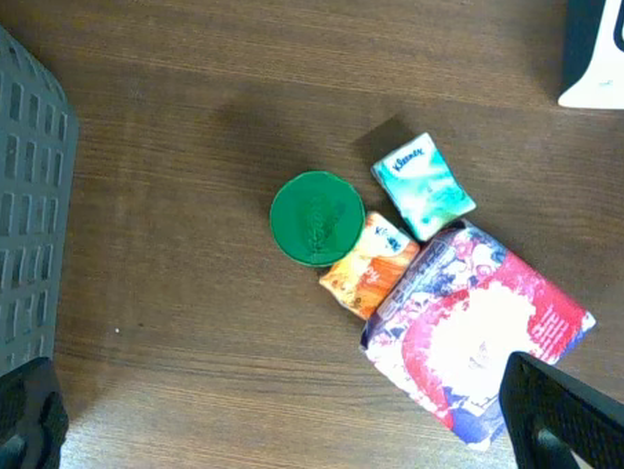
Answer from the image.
Swinging the camera right or left: which one points it more away from the teal packet @ x=412, y=173?
left

Along the camera's left-right direction, which way would the teal packet @ x=412, y=173 have to move to get farther from the green lid: right or left?
right

